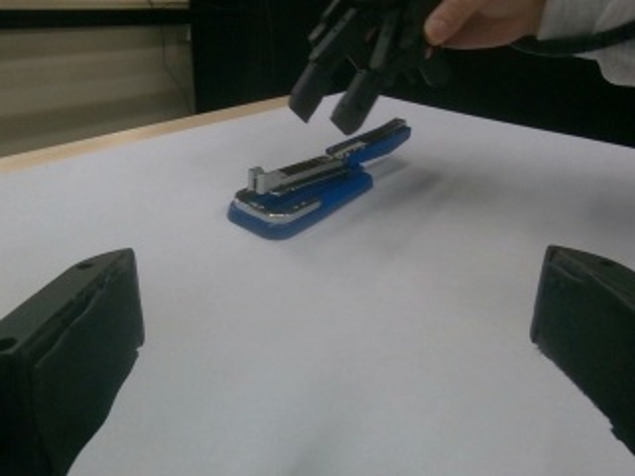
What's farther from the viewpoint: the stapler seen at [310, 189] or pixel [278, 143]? pixel [278, 143]
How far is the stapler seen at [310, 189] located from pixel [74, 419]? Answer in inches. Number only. 10.8
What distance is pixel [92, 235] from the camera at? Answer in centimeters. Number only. 27.7
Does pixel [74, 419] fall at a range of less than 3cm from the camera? No
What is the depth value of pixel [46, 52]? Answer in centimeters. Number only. 140.3
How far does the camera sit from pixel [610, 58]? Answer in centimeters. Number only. 30.3
